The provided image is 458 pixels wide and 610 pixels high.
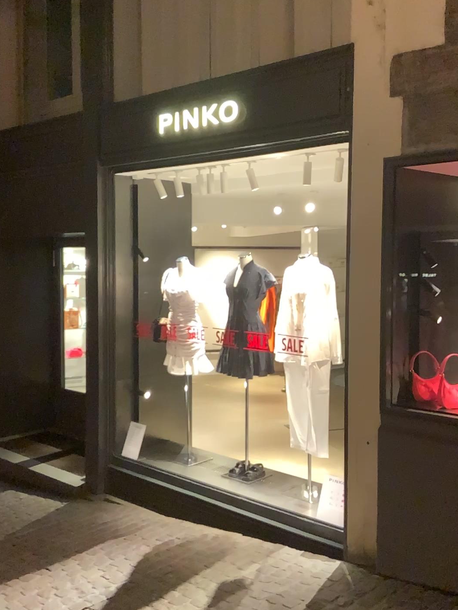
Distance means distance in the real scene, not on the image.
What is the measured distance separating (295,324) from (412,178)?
4.11 feet

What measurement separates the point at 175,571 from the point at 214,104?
3072 mm

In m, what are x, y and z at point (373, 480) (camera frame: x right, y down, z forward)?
(0.84, 1.02, 4.04)

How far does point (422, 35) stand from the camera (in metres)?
3.69

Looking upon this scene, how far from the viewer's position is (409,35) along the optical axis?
3.75 metres

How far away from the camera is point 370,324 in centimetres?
399

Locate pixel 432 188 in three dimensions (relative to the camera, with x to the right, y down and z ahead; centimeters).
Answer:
(127, -73, 431)

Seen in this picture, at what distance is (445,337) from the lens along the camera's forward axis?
426cm

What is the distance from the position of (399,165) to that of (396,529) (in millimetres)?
2043

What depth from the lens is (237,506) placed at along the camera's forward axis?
4.98 meters

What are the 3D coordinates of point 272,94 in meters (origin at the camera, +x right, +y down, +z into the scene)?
(0.29, -1.37, 4.48)

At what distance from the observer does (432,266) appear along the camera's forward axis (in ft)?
14.0

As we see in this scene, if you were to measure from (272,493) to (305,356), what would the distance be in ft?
3.80

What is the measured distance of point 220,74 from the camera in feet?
15.7

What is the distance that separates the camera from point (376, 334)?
3.96 meters

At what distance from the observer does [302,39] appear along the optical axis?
14.1ft
